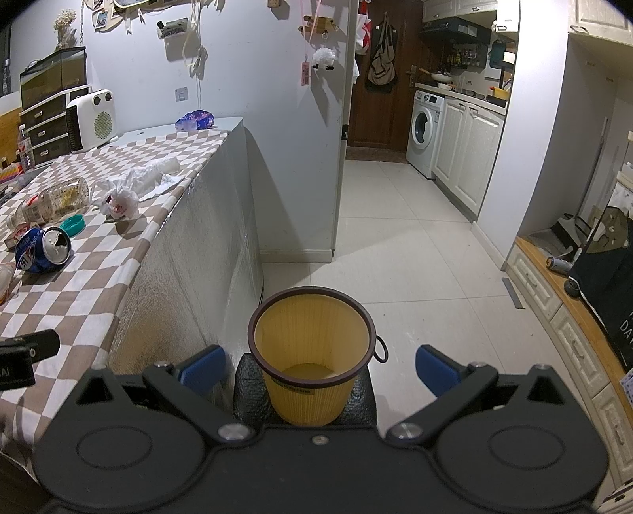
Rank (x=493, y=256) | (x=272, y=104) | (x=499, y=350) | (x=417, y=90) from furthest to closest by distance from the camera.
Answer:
(x=417, y=90) > (x=493, y=256) > (x=499, y=350) > (x=272, y=104)

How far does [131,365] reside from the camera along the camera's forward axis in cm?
26.6

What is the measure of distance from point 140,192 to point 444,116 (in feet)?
8.12

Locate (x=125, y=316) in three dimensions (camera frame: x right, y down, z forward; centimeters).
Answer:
(-20.9, 4.4, 26.0)

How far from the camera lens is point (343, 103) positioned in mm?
1048

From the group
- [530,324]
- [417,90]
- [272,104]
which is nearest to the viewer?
[272,104]

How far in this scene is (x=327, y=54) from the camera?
2.814 feet

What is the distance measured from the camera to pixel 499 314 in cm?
130.3

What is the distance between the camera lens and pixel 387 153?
3092 mm

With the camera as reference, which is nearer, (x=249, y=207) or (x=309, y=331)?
(x=309, y=331)

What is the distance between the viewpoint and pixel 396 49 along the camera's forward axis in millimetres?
2410

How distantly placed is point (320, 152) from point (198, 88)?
593mm

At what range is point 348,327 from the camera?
25.68 inches

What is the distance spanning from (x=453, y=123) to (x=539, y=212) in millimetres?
1124

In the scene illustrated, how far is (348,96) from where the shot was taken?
41.07 inches

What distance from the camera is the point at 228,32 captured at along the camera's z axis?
0.80 m

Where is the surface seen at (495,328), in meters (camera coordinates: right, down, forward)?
(0.828, 0.258, 1.232)

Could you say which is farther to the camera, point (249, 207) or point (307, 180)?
point (307, 180)

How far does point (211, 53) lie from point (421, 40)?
2.72 m

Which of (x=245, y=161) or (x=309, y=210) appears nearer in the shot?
(x=245, y=161)

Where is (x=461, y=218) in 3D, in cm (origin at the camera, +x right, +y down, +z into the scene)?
(105.6, -43.0, 205.1)

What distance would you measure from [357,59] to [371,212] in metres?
1.88

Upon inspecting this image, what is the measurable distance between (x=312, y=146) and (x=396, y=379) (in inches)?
39.21
